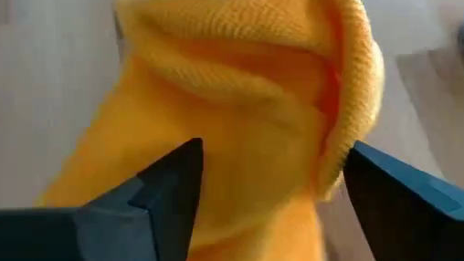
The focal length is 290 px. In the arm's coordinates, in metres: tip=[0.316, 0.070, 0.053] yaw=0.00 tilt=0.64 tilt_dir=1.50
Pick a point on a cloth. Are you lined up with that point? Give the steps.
Cloth: pixel (243, 110)
Spot straight below the gripper: (280, 151)
Gap right in the picture ~ -0.013 m
Gap up in the picture ~ 0.015 m
Picture right, in the arm's axes = (cos(yaw), sin(yaw)) = (cos(0.00), sin(0.00)) = (1.000, 0.000)
Picture up, in the arm's axes = (-sin(yaw), cos(yaw)) = (0.000, 1.000)
Move = gap right * picture right + gap up * picture up = -0.013 * (1.000, 0.000) + 0.015 * (0.000, 1.000) = (-0.013, 0.015) m
Goal = tip + move = (0.316, 0.070) + (-0.013, 0.015) = (0.303, 0.085) m
Distance to move = sqrt((-0.013)**2 + 0.015**2) = 0.01985 m
Lined up (within 0.02 m)? 0.01985 < 0.02, so yes
